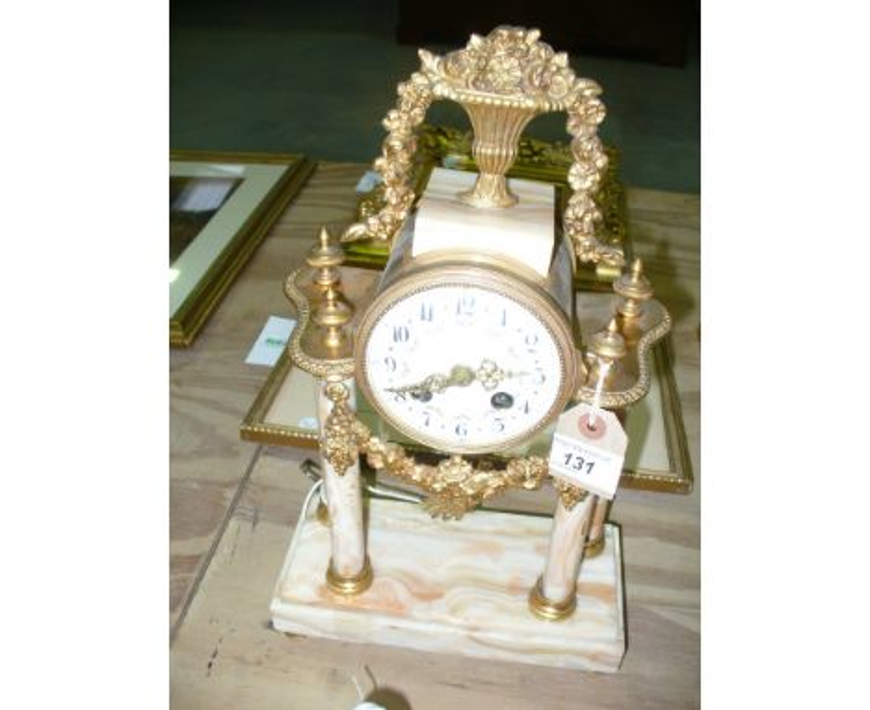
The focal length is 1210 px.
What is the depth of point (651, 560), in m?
0.698
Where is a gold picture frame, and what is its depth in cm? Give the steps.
Position in the image: (642, 424)
Edge pixels: (251, 406), (683, 435)
Apparent size = √((683 − 251)² + (435 − 406)²) = 433 px
Actual size ≈ 27.6 cm
Depth = focal length × actual size ÷ apparent size = 1210 × 27.6 ÷ 433 = 77.1 cm
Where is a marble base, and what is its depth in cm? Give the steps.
Position in the image: (454, 590)
Edge pixels: (283, 571), (621, 608)
Apparent size = √((621 − 283)² + (608 − 571)²) = 340 px
Actual size ≈ 18.1 cm
Depth = focal length × actual size ÷ apparent size = 1210 × 18.1 ÷ 340 = 64.4 cm
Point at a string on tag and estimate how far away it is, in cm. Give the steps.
Position in the image: (606, 359)
Edge pixels: (592, 430), (614, 318)
Apparent size = √((614 − 592)² + (430 − 318)²) = 114 px
Actual size ≈ 5.0 cm
Depth = focal length × actual size ÷ apparent size = 1210 × 5.0 ÷ 114 = 53.1 cm
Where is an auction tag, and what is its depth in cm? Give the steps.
Position in the image: (590, 450)
Edge pixels: (577, 406), (603, 497)
Apparent size = √((603 − 577)² + (497 − 406)²) = 95 px
Actual size ≈ 4.2 cm
Depth = focal length × actual size ÷ apparent size = 1210 × 4.2 ÷ 95 = 53.5 cm
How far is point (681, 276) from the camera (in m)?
0.966
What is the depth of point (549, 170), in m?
1.006
